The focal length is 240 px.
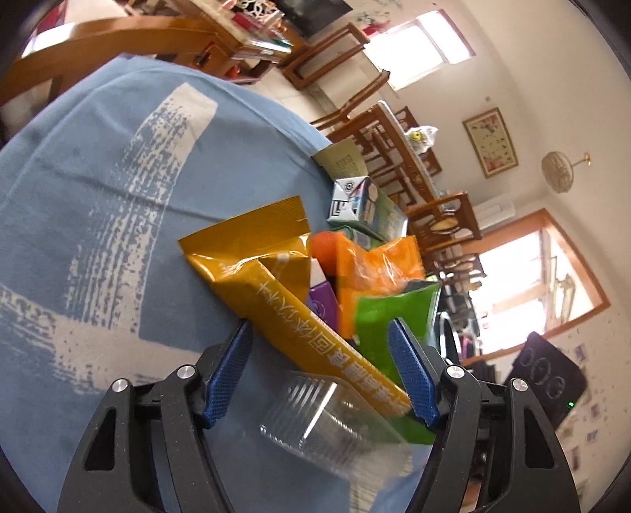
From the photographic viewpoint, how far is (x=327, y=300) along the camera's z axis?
16.7cm

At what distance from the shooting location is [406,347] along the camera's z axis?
100 millimetres

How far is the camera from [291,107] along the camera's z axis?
202.0 centimetres

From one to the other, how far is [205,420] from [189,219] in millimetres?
105

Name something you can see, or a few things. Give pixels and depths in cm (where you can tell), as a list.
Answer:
- blue tablecloth (99, 205)
- green wrapper (378, 323)
- clear plastic cup (316, 426)
- gold foil packet (284, 292): 11.3 cm

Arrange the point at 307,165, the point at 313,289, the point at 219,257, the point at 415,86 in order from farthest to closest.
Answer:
the point at 415,86
the point at 307,165
the point at 313,289
the point at 219,257

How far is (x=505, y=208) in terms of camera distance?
104.30 inches

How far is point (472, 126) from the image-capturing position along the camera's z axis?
242.7cm

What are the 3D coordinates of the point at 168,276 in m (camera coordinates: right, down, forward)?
(-0.074, 0.006, 0.107)

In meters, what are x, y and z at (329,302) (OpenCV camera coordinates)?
(0.009, 0.026, 0.168)

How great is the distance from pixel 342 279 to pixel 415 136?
199.9 cm

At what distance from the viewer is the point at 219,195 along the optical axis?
144 millimetres

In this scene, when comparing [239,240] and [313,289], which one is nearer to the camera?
[239,240]

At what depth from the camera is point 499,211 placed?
8.856 ft

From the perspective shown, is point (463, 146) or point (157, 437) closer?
point (157, 437)

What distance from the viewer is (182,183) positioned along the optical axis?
0.409ft

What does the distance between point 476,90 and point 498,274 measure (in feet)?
10.014

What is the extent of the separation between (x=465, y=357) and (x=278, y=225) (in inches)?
118.82
